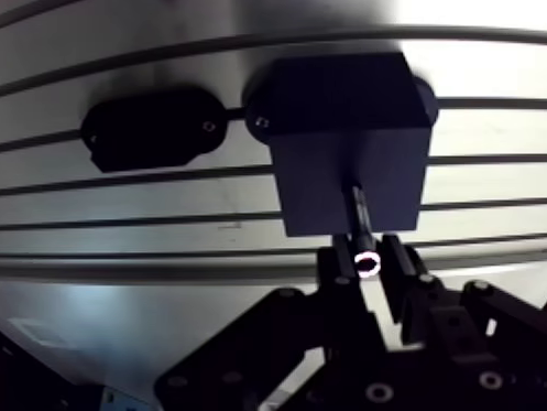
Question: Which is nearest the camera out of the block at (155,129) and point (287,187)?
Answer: point (287,187)

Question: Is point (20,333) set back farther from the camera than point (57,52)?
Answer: yes

